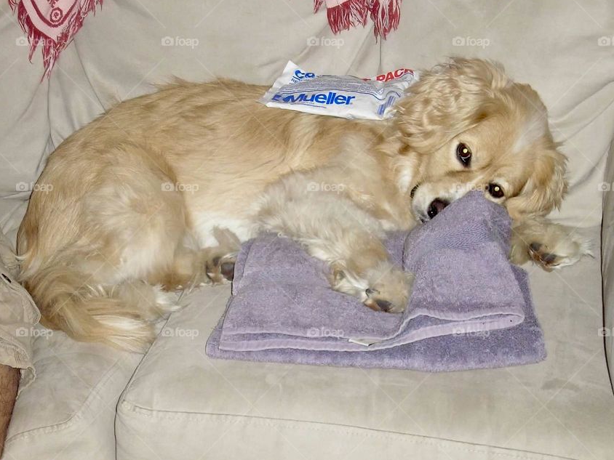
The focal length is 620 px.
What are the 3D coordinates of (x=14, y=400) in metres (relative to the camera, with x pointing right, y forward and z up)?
(-0.94, 2.02, -0.55)

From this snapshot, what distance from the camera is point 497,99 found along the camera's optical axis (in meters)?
2.39

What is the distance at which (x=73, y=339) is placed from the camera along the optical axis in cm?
215

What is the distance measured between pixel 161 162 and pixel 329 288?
0.94m

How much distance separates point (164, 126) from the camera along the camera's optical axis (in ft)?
8.70

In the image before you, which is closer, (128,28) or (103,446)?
(103,446)

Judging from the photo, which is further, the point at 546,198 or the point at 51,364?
the point at 546,198

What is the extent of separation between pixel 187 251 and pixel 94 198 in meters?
0.43

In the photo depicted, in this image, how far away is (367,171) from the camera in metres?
2.58

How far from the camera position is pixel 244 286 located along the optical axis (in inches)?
82.7

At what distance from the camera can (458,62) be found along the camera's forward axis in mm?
2496

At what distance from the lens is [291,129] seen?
2689 millimetres

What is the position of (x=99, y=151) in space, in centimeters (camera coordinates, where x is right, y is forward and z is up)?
(-84, 253, 32)

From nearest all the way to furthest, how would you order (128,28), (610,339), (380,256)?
1. (610,339)
2. (380,256)
3. (128,28)

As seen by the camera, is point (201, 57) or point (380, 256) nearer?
point (380, 256)

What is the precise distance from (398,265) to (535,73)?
95 centimetres

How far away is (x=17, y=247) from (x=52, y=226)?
0.24m

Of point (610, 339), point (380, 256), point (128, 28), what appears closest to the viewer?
point (610, 339)

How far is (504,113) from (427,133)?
1.02ft

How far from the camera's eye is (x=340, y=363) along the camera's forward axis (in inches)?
74.6

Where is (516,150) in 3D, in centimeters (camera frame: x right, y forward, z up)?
(80, 238, 31)

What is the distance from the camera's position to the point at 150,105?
268 cm

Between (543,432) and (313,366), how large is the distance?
2.22ft
